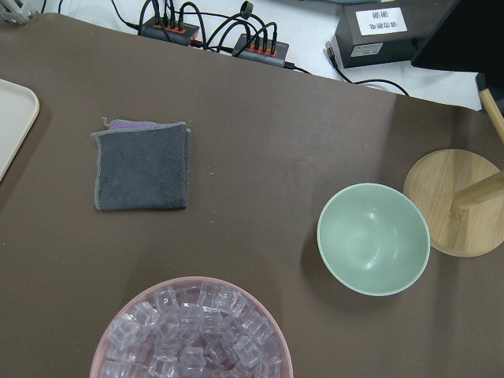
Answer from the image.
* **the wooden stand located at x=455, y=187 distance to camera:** 49.9cm
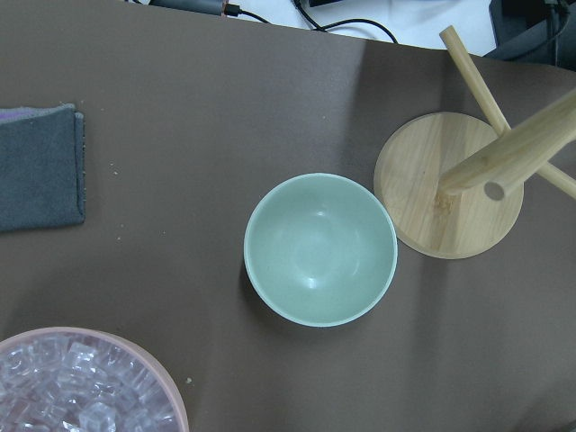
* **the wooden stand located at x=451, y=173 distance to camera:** 38.8cm
